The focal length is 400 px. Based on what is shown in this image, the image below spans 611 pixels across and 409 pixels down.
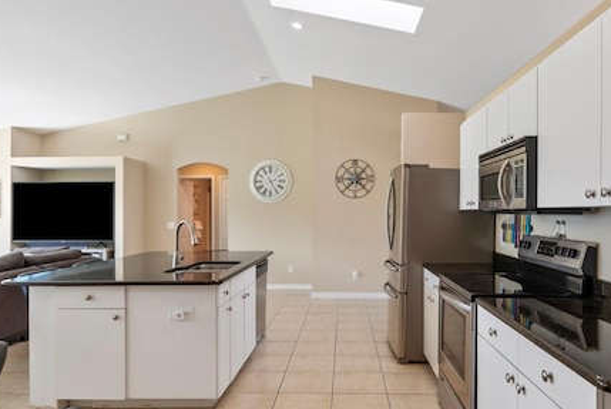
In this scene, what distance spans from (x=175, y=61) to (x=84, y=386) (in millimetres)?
4269

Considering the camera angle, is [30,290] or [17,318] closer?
[30,290]

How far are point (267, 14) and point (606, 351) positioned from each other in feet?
14.5

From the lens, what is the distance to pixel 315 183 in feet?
19.7

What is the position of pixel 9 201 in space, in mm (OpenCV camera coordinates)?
(-4956, -52, 7114)

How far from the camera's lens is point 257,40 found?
5306mm

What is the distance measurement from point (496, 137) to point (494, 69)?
190 cm

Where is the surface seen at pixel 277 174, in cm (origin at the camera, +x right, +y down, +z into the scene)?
(-47, -52, 702)

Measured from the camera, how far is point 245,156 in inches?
280

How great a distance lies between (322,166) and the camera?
19.8 feet

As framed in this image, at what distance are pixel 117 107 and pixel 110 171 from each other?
126 cm

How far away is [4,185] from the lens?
7158 mm

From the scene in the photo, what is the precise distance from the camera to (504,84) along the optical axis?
402 cm

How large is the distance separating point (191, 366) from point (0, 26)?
3.98 meters

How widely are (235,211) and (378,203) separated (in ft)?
8.36

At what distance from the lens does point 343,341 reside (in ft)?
13.3

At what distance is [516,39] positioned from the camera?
3.27 meters

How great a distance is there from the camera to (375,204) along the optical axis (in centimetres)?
595

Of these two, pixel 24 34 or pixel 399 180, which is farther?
pixel 24 34

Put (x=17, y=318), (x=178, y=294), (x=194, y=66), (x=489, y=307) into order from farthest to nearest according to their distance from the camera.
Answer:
(x=194, y=66), (x=17, y=318), (x=178, y=294), (x=489, y=307)

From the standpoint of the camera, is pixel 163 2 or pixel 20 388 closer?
pixel 20 388

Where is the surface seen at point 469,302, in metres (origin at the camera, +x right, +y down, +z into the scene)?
(0.83, 0.50, 1.97)

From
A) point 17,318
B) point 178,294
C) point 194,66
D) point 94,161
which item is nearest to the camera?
point 178,294
